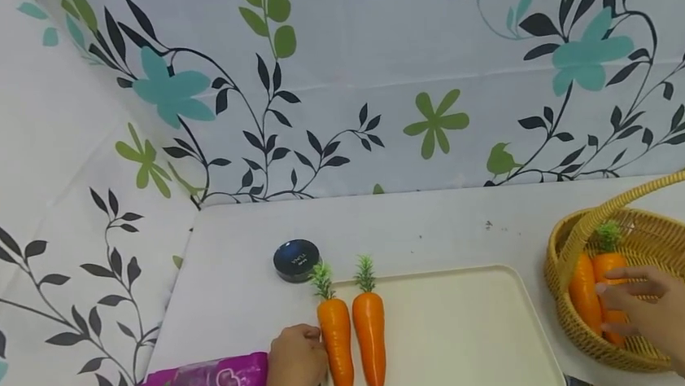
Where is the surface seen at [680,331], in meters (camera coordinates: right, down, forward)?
(0.303, 0.138, 0.325)

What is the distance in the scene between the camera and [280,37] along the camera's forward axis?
510 millimetres

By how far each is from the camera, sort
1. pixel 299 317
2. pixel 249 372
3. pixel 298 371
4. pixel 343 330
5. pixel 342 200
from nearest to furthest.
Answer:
pixel 298 371 → pixel 249 372 → pixel 343 330 → pixel 299 317 → pixel 342 200

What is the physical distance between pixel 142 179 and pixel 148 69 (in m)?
0.168

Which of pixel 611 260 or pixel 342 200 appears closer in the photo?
pixel 611 260

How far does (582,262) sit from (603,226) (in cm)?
7.0

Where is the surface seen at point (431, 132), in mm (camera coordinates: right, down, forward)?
(142, -105, 621)

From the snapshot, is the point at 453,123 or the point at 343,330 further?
the point at 453,123

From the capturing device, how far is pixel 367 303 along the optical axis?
0.536 metres

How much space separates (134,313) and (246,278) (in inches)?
6.25

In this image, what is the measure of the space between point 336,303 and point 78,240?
32.5 cm

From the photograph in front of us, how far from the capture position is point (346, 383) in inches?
18.65

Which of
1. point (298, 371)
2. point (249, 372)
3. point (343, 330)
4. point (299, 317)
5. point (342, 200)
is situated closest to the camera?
point (298, 371)

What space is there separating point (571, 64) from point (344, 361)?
544 millimetres

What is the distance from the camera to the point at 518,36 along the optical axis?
1.676ft

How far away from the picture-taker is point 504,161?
67.8 centimetres

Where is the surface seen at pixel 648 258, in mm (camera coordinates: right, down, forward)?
(467, 111, 566)

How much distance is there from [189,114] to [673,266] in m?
0.758

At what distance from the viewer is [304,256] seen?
0.612 metres

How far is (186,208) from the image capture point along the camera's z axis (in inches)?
28.46

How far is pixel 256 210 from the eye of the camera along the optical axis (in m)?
0.747

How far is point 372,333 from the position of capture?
510 mm

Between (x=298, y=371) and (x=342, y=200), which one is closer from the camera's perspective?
(x=298, y=371)
